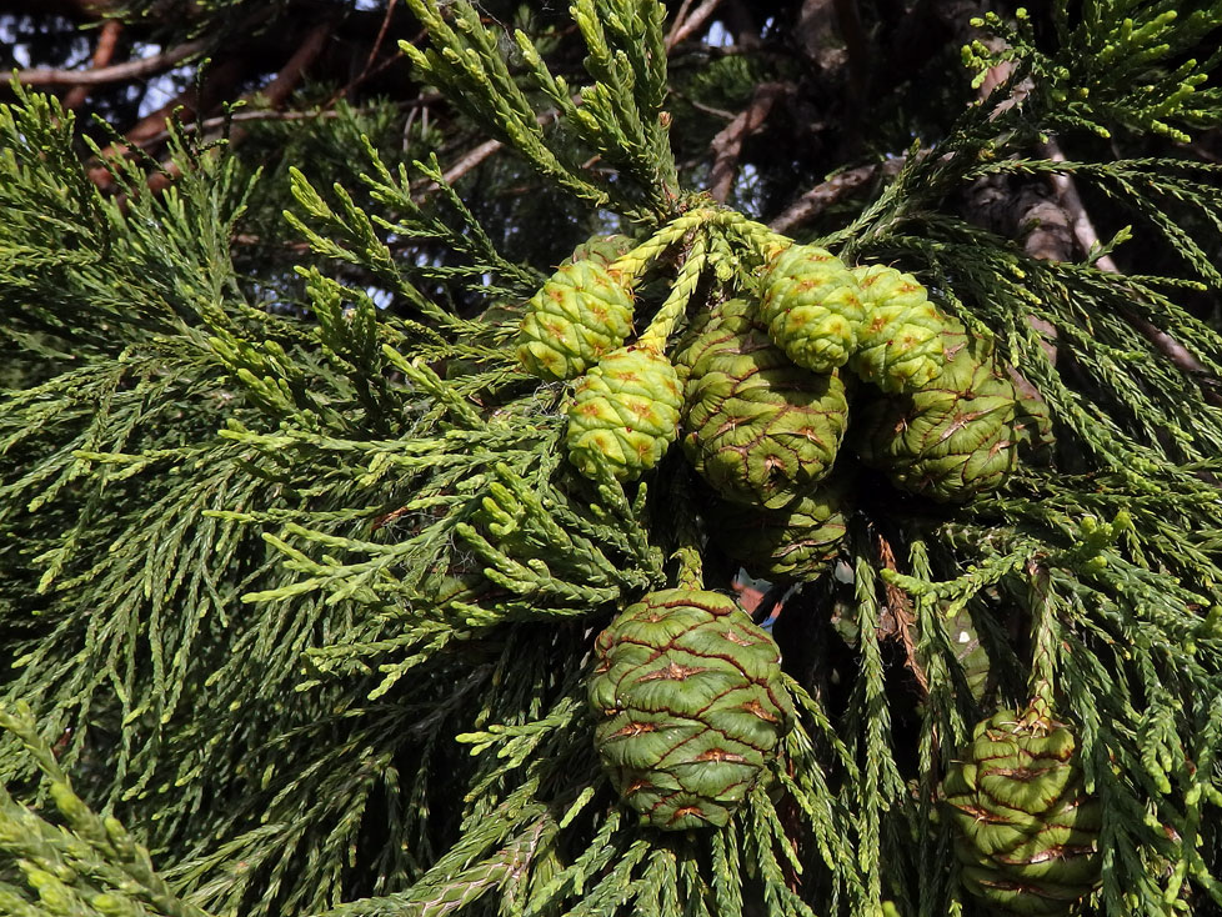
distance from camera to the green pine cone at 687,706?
Around 252 mm.
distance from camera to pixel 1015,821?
Around 251 mm.
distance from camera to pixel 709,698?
Around 254 mm.
